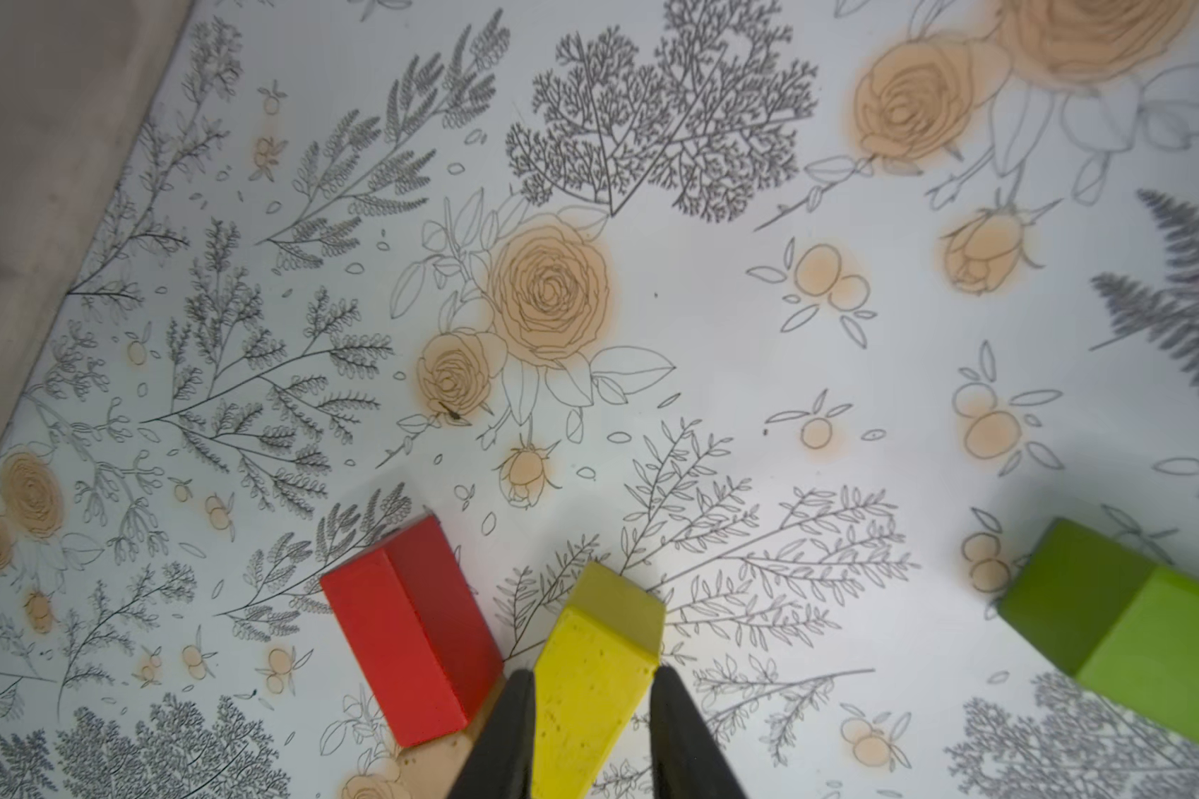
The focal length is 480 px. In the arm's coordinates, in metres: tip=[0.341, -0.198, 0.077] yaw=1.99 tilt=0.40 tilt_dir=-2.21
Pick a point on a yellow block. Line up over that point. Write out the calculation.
Yellow block: pixel (604, 645)
Going straight down, the gripper lands at: (625, 561)
Offset right in the image ~ -0.001 m
Offset up in the image ~ -0.010 m
Image right, in the arm's axes = (cos(yaw), sin(yaw)) = (cos(1.99), sin(1.99)) = (-0.407, 0.913)
Image up, in the arm's axes = (-sin(yaw), cos(yaw)) = (-0.913, -0.407)
Move = offset right * image right + offset up * image up = -0.001 * (-0.407, 0.913) + (-0.010) * (-0.913, -0.407) = (0.010, 0.003) m
New position = tip + move = (0.341, -0.198) + (0.010, 0.003) = (0.351, -0.195) m
Distance to move = sqrt(0.010**2 + 0.003**2) = 0.010 m
Already lined up (within 0.02 m)? 0.010 < 0.02, so yes
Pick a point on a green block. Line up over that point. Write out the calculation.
Green block: pixel (1150, 637)
Going straight down, the gripper lands at: (625, 561)
Offset right in the image ~ 0.116 m
Offset up in the image ~ 0.005 m, after correcting for the viewing angle (in raw pixels, the point is below the landing spot)
Image right, in the arm's axes = (cos(yaw), sin(yaw)) = (cos(1.99), sin(1.99)) = (-0.407, 0.913)
Image up, in the arm's axes = (-sin(yaw), cos(yaw)) = (-0.913, -0.407)
Move = offset right * image right + offset up * image up = 0.116 * (-0.407, 0.913) + 0.005 * (-0.913, -0.407) = (-0.052, 0.104) m
New position = tip + move = (0.341, -0.198) + (-0.052, 0.104) = (0.289, -0.094) m
Distance to move = sqrt((-0.052)**2 + 0.104**2) = 0.116 m
Already lined up (within 0.02 m)? 0.116 >= 0.02, so no
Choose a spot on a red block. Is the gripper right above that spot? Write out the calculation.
Red block: pixel (402, 601)
Going straight down, the gripper lands at: (625, 561)
Offset right in the image ~ -0.064 m
Offset up in the image ~ -0.006 m
Image right, in the arm's axes = (cos(yaw), sin(yaw)) = (cos(1.99), sin(1.99)) = (-0.407, 0.913)
Image up, in the arm's axes = (-sin(yaw), cos(yaw)) = (-0.913, -0.407)
Move = offset right * image right + offset up * image up = -0.064 * (-0.407, 0.913) + (-0.006) * (-0.913, -0.407) = (0.032, -0.056) m
New position = tip + move = (0.341, -0.198) + (0.032, -0.056) = (0.373, -0.254) m
Distance to move = sqrt(0.032**2 + (-0.056)**2) = 0.064 m
Lined up (within 0.02 m)? 0.064 >= 0.02, so no
